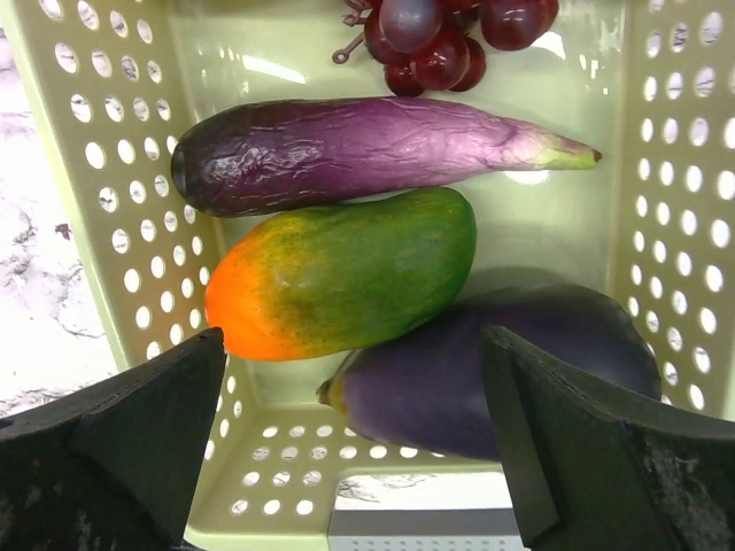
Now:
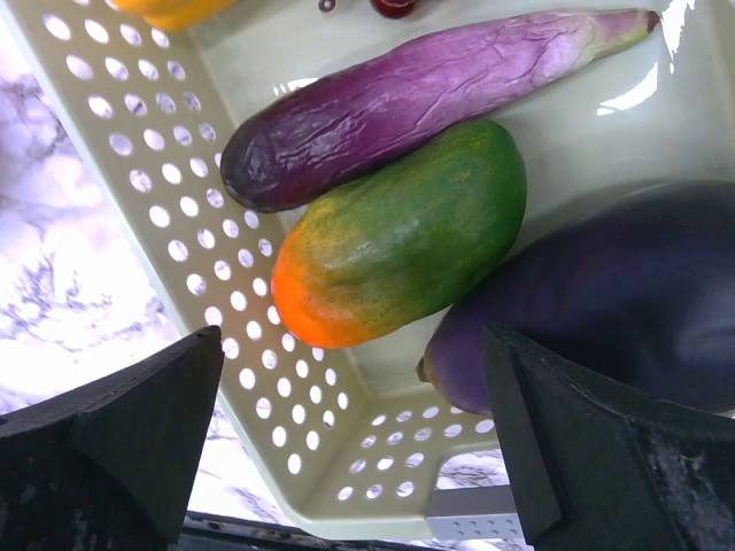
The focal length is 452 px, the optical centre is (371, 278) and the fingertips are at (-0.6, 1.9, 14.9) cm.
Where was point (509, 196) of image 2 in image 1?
[462, 262]
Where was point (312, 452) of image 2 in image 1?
[207, 462]
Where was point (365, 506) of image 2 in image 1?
[263, 522]
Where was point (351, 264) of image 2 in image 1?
[311, 287]
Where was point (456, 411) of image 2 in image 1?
[350, 434]
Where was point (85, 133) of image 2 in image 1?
[46, 86]
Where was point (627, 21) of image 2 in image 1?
[579, 150]
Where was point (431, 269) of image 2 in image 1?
[384, 308]
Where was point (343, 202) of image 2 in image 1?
[314, 226]
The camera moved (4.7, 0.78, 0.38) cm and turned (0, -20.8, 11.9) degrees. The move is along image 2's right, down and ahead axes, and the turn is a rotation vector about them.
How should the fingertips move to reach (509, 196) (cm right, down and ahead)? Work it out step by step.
Same point in image 1: (462, 262)
Lens distortion: small
Corrected for the turn = (462, 262) rotated by (0, 20.8, -11.9) degrees = (647, 219)
Parallax in x = 647 - 509 = 138 px
Pixels from centre = 647 - 371 = 276 px
Depth = (focal length * move right - pixels from centre * move ahead) / parallax = (452 * 4.7 - 276 * 0.38) / 138 = (2124.4 - 104.88) / 138 = 2019.52 / 138 = 14.6 cm
Right of the camera = (x - centre x) * depth / focal length = (509 - 371) * 14.6 / 452 = 4.5 cm
Down from the camera = (y - centre y) * depth / focal length = (196 - 278) * 14.6 / 452 = -2.6 cm
From the fingertips = (right, down, depth) - fingertips = (4.5, -2.6, 14.6) - (-0.6, 1.9, 14.9) = (5.1, -4.5, -0.3) cm
Between the fingers? no
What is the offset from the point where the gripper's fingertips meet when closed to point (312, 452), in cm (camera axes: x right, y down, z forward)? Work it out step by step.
Same point in image 1: (207, 462)
Lens distortion: small
Corrected for the turn = (207, 462) rotated by (0, 20.8, -11.9) degrees = (415, 465)
Parallax in x = 415 - 312 = 103 px
Pixels from centre = 415 - 371 = 44 px
Depth = (focal length * move right - pixels from centre * move ahead) / parallax = (452 * 4.7 - 44 * 0.38) / 103 = (2124.4 - 16.72) / 103 = 2107.68 / 103 = 20.5 cm
Right of the camera = (x - centre x) * depth / focal length = (312 - 371) * 20.5 / 452 = -2.7 cm
Down from the camera = (y - centre y) * depth / focal length = (452 - 278) * 20.5 / 452 = 7.9 cm
From the fingertips = (right, down, depth) - fingertips = (-2.7, 7.9, 20.5) - (-0.6, 1.9, 14.9) = (-2.1, 6.0, 5.6) cm
Between the fingers? no
